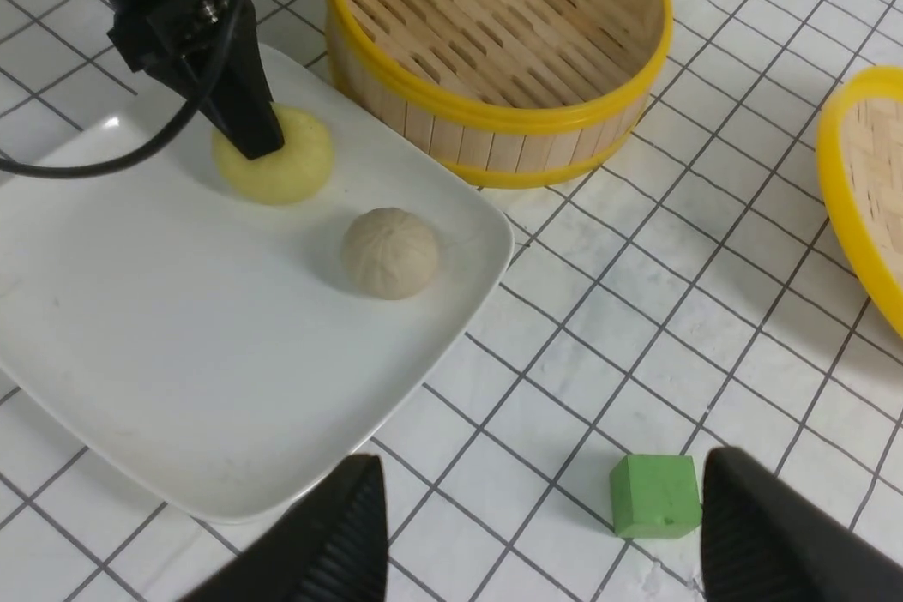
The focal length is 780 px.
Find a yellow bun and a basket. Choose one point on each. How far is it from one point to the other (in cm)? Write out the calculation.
Yellow bun: pixel (279, 178), depth ≈ 43.9 cm
Basket: pixel (515, 93), depth ≈ 50.1 cm
Offset in the image plane ≈ 14.9 cm
Depth offset = 50.1 - 43.9 = 6.2 cm
Straight-line distance = √(offset in the image plane² + depth offset²) = √(14.9² + 6.2²) = 16.1 cm
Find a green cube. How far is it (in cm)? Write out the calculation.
Location: (653, 478)
Edges: (655, 455), (655, 538)
Size in pixels = 538 - 455 = 83 px
Physical size ≈ 4.0 cm
Depth = focal length × physical size / size in pixels = 780 × 4.0 / 83 = 37.6 cm
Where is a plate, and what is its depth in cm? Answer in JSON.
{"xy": [153, 296], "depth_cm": 41.6}
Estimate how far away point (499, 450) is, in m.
0.410
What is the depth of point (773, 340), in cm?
47.3
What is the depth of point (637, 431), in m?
0.429
